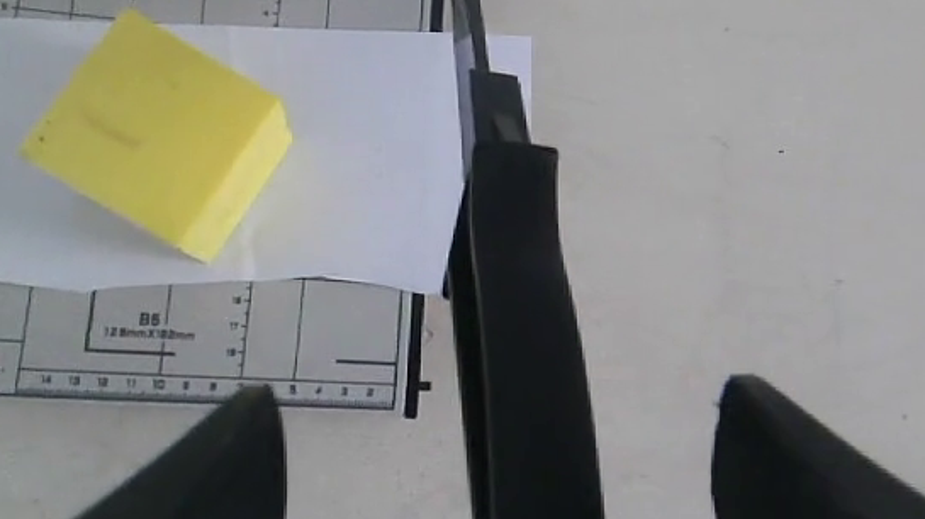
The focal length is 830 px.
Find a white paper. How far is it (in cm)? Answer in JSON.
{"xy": [358, 207], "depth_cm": 34.2}
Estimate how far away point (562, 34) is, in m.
0.408
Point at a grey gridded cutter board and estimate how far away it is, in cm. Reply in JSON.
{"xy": [328, 343], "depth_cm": 33.2}
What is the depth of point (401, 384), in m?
0.334
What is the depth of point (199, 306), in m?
0.327
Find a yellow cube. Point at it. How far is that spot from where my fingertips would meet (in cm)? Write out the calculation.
Where the fingertips would meet: pixel (498, 437), depth ~ 12.0 cm
Yellow cube: pixel (170, 139), depth ~ 27.7 cm
Forward = object depth - fingertip depth = 27.7 - 12.0 = 15.7 cm
Right of the fingertips ~ -10.9 cm
Down from the fingertips ~ -5.7 cm
Total distance = sqrt(forward**2 + right**2 + down**2) = sqrt(15.7**2 + (-10.9)**2 + (-5.7)**2) = 19.9 cm
